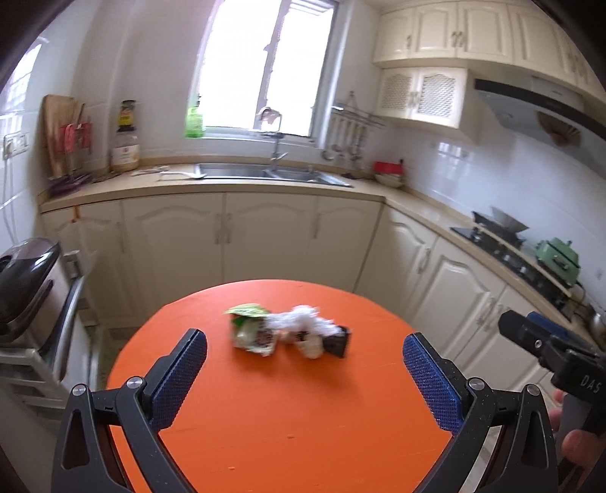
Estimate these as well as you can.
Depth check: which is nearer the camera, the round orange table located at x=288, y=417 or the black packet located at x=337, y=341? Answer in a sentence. The nearer one is the round orange table.
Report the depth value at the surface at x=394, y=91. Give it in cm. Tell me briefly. Depth: 145 centimetres.
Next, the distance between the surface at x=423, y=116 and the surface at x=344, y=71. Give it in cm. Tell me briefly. roughly 71 centimetres
